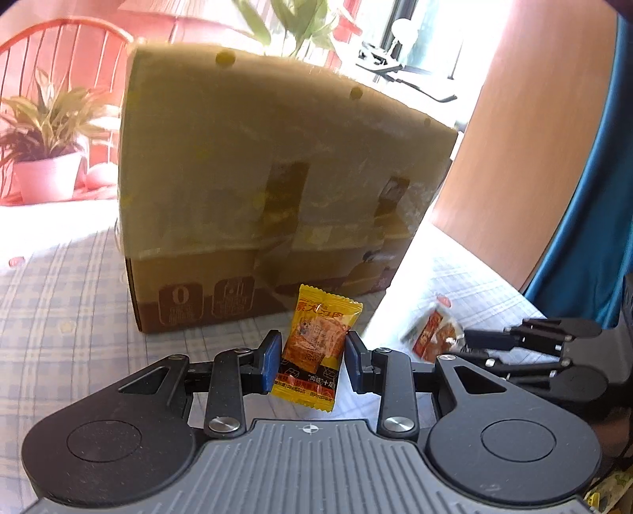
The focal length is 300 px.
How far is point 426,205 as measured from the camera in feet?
0.984

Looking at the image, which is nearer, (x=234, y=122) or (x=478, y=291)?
(x=234, y=122)

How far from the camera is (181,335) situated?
0.233 metres

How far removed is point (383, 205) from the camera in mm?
261

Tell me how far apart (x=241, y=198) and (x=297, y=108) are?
69 millimetres

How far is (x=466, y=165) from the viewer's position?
1.937ft

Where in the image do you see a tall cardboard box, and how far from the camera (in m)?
[269,178], 0.188 m

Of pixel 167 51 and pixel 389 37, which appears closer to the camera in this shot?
pixel 167 51

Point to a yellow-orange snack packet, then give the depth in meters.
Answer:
(317,348), 0.146 meters

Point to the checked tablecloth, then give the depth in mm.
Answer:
(79, 308), 211 mm

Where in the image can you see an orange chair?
(59,59)

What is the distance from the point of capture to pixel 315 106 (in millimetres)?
168

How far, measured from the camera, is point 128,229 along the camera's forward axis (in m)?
0.159

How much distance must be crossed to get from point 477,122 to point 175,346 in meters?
0.711

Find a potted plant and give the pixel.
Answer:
[48, 158]

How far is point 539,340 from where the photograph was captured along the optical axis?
204mm

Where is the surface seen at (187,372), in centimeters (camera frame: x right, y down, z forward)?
(-4.1, 3.5, 8.8)

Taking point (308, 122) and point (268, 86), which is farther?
point (308, 122)

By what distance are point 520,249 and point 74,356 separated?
700mm

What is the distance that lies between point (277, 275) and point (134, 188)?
13.6cm

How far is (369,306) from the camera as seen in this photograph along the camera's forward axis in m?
0.334

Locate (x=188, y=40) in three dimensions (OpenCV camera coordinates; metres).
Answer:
(-0.221, -0.410, 0.381)
